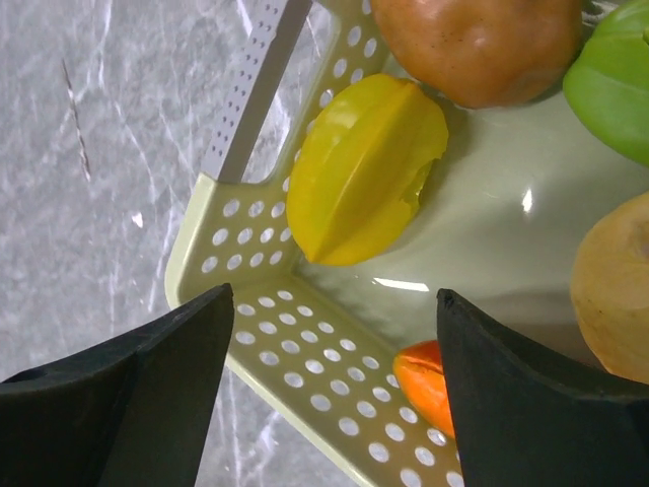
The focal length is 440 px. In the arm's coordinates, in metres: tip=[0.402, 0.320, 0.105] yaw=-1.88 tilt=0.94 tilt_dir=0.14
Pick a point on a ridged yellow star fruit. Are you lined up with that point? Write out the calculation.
Ridged yellow star fruit: pixel (378, 136)
Spot straight below the gripper: (426, 269)
Gap right in the image: about 0.000 m
Gap up in the image: about 0.059 m
Image right, in the arm's axes = (cos(yaw), sin(yaw)) = (cos(-1.88), sin(-1.88)) = (-0.304, -0.953)
Image up, in the arm's axes = (-sin(yaw), cos(yaw)) = (0.953, -0.304)
Move = gap right * image right + gap up * image up = 0.000 * (-0.304, -0.953) + 0.059 * (0.953, -0.304) = (0.056, -0.018) m
Target = tip + move = (0.402, 0.320) + (0.056, -0.018) = (0.458, 0.302) m
Distance to move = sqrt(0.056^2 + (-0.018)^2) = 0.059 m
Lined up (within 0.02 m)? 0.059 >= 0.02, so no
